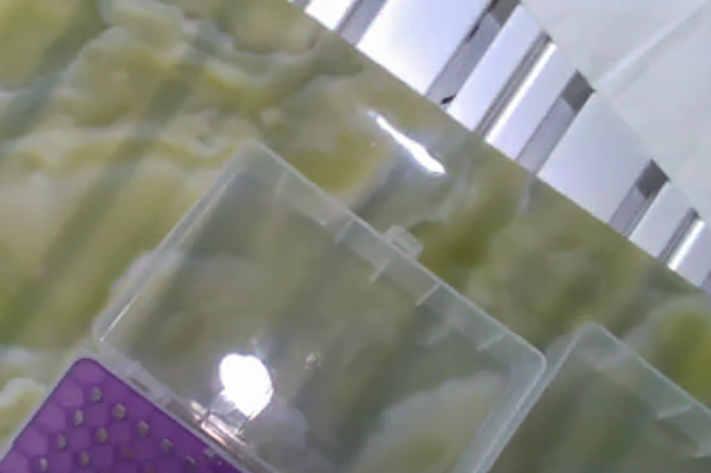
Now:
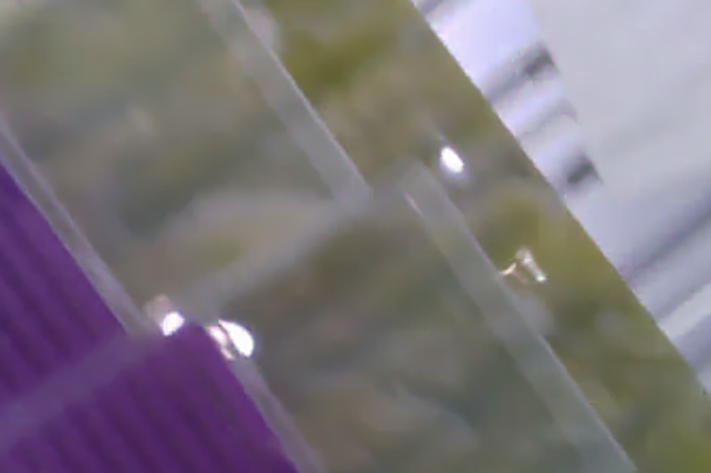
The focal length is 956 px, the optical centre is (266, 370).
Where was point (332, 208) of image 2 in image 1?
[509, 382]
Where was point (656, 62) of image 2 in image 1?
out of view
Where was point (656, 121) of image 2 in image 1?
out of view
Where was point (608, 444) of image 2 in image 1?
out of view
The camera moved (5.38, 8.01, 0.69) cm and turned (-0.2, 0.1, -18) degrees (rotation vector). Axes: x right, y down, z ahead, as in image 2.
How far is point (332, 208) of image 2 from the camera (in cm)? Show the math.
In image 1: (509, 382)
Lens distortion: small
Corrected for the turn = (509, 382) rotated by (0.2, -0.1, 18) degrees = (492, 453)
Shift in y = 453 - 208 = 245 px
Pixels from centre = 453 - 370 = 83 px
Depth = (focal length · move down - pixels from centre · move ahead) / shift = (956 · 8.01 - 83 · 0.69) / 245 = (7657.56 - 57.27) / 245 = 7600.29 / 245 = 31.0 cm
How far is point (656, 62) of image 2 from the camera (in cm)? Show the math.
In image 1: out of view, so can't triangulate
Depth ≈ 31.9 cm
